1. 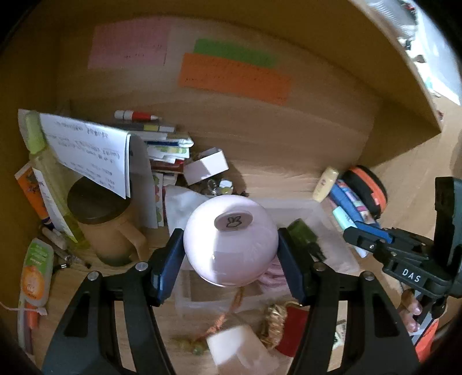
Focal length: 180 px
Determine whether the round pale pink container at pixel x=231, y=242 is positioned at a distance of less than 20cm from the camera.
yes
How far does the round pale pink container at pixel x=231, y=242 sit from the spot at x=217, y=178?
23.6cm
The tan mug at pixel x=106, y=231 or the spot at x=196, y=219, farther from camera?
the tan mug at pixel x=106, y=231
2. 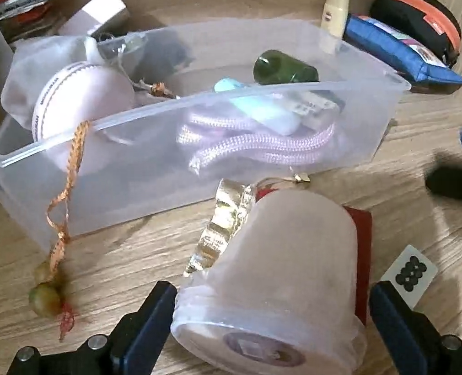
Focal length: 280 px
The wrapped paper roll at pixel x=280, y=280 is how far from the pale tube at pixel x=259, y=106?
9.0cm
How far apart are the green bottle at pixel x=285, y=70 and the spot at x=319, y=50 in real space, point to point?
3.9cm
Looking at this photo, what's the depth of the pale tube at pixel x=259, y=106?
13.6cm
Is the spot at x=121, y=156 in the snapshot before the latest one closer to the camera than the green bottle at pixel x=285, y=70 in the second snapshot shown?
yes
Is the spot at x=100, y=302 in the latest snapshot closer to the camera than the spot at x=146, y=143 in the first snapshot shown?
yes
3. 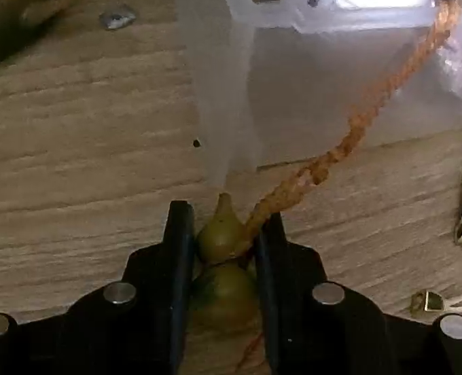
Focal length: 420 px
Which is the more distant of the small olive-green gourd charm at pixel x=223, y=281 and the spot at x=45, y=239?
the spot at x=45, y=239
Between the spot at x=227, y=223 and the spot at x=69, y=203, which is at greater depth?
the spot at x=69, y=203
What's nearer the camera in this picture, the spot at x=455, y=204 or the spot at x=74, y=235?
the spot at x=74, y=235
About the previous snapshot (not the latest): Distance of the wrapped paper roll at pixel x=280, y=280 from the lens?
7.6cm
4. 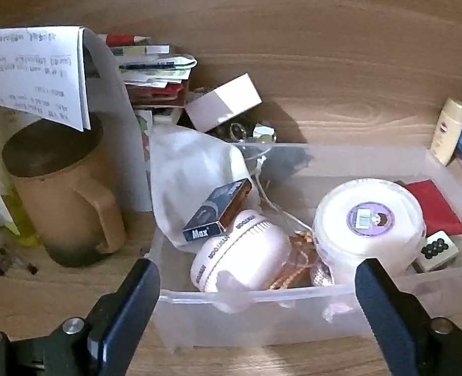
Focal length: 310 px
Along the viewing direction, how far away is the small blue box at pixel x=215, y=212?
16.9cm
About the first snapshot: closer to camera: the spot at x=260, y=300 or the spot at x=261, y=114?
the spot at x=260, y=300
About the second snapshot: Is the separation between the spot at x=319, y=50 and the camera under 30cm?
yes
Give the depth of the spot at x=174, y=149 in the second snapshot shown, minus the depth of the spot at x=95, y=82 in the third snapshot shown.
-2.4cm
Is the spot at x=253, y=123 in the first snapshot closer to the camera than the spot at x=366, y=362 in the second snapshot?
no
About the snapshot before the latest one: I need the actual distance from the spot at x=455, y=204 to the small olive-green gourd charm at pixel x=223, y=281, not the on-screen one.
10.4cm
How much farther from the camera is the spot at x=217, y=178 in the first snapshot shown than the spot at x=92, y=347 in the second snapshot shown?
25.6cm
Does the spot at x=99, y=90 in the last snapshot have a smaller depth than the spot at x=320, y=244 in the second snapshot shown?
no
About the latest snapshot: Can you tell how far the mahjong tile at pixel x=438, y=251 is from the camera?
18.6cm
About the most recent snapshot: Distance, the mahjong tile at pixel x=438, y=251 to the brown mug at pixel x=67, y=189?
27.3cm
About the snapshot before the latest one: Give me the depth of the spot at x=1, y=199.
13.5cm
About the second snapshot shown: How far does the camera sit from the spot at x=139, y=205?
16.1cm
